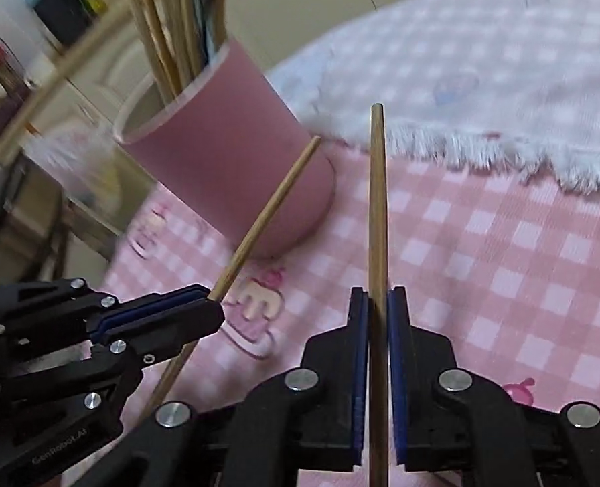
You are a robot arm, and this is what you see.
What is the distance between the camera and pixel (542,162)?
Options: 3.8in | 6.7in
6.7in
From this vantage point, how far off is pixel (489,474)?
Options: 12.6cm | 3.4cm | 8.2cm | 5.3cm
5.3cm
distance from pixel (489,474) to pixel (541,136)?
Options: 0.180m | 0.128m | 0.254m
0.180m
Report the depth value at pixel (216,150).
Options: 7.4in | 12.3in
7.4in
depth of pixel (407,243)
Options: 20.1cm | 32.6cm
20.1cm
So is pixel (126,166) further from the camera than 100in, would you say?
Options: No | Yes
No
